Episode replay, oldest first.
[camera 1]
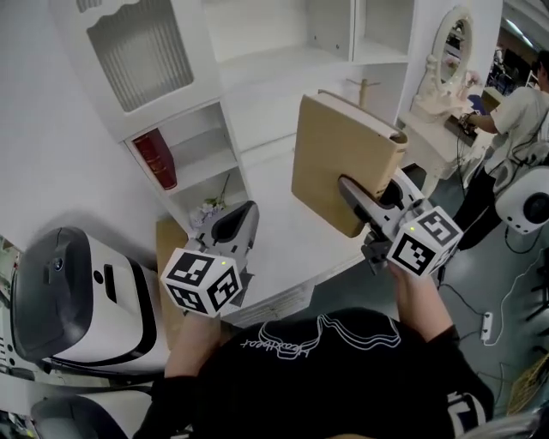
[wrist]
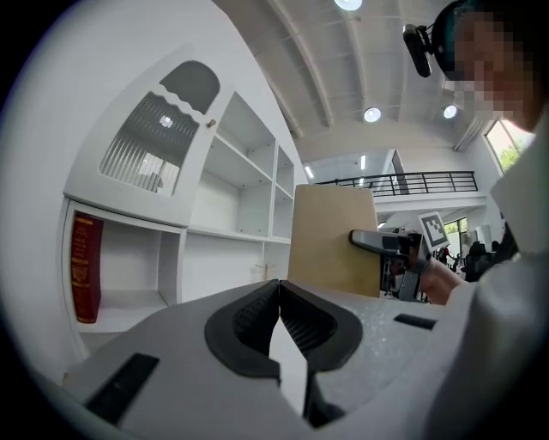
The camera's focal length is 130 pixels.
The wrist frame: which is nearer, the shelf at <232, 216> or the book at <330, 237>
The book.

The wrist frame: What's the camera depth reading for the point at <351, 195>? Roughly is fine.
About 9 in.

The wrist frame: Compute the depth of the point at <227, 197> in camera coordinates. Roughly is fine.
About 28 in.

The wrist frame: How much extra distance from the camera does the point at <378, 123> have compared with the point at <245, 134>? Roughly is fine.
About 113 in.

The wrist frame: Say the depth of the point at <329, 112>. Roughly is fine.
About 149 in.

